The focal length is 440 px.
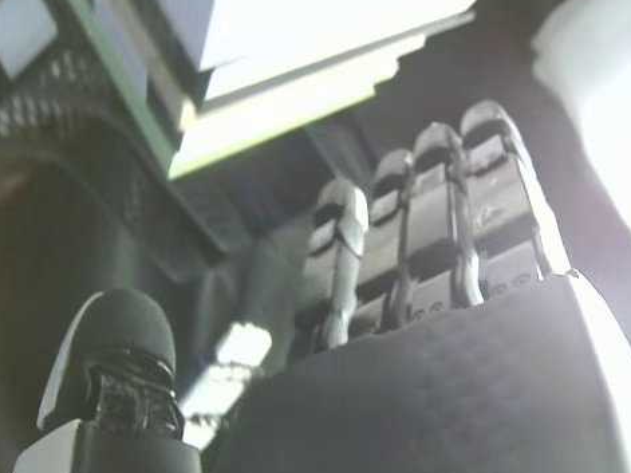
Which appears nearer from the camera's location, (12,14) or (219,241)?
(12,14)

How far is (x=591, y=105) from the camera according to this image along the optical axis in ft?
2.172

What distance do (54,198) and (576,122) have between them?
845mm

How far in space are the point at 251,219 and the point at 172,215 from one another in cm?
9.9

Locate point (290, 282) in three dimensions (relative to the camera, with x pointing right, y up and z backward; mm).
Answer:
(-44, -80, -770)

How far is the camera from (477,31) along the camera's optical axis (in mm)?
856

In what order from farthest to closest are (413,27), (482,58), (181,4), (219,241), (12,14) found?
(482,58) > (219,241) > (12,14) > (413,27) > (181,4)

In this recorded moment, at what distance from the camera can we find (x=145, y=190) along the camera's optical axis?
1.878 feet

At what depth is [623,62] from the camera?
1.919 feet

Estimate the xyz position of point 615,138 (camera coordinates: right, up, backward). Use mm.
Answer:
(465, 152, -664)

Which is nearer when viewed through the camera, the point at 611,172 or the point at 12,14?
the point at 12,14

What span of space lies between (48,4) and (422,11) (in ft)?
0.988

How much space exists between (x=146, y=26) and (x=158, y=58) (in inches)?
0.46

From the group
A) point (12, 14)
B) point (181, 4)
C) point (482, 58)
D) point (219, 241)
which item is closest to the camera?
point (181, 4)

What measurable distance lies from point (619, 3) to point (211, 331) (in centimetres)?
73.3

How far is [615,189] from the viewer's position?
28.42 inches

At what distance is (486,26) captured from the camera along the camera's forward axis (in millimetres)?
852

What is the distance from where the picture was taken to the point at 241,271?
29.13 inches

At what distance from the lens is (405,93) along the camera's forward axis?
2.793 feet

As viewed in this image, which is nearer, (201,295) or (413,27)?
(413,27)

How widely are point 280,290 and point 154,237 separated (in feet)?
0.832

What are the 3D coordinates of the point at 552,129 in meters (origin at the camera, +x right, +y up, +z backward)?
(0.410, 0.186, -0.752)

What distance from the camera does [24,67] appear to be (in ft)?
1.266
